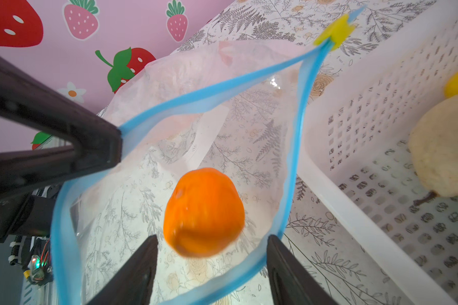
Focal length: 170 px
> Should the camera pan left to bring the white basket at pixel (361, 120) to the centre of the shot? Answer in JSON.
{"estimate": "no"}
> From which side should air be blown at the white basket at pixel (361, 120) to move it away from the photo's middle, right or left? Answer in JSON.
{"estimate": "left"}
